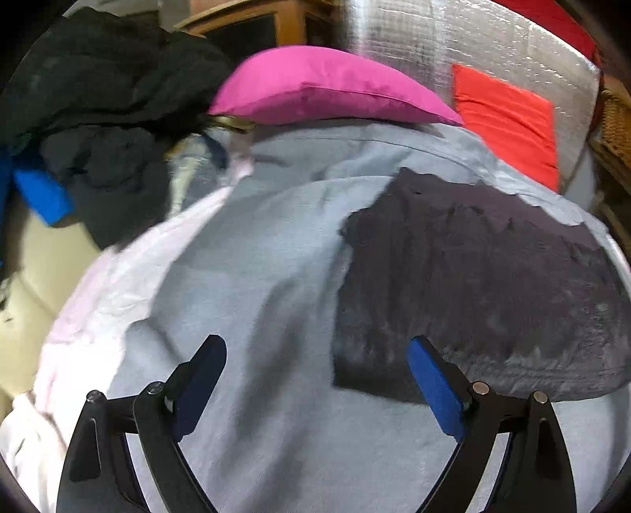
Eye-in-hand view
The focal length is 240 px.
Query: closest to cam between the spot at pixel (252, 268) and the spot at pixel (156, 203)?
Result: the spot at pixel (252, 268)
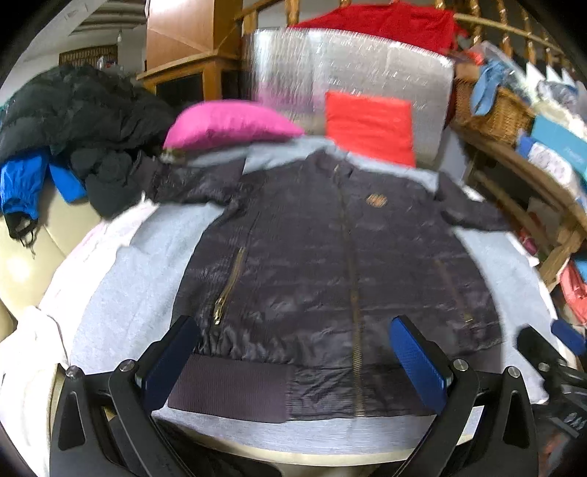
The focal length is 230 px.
Query: closest to cam between the spot at pixel (361, 72) and the spot at pixel (439, 146)?
Result: the spot at pixel (361, 72)
